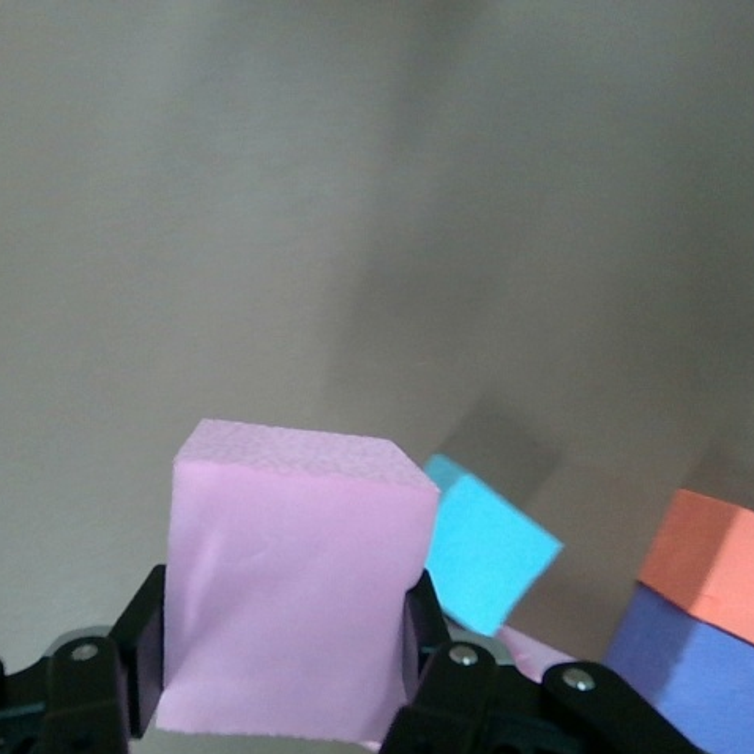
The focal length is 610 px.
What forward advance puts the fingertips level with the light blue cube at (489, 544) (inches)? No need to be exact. ~5 inches.
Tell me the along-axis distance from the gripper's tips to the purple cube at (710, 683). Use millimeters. ~130 millimeters.
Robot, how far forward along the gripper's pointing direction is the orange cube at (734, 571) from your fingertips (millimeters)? ~135 millimeters.
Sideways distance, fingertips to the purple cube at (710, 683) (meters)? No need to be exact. 0.20 meters right.
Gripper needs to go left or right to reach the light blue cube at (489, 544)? Right.
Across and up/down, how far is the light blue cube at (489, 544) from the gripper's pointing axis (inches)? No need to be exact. 3 inches right / 1 inch down.
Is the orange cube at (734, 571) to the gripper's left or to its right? Right.
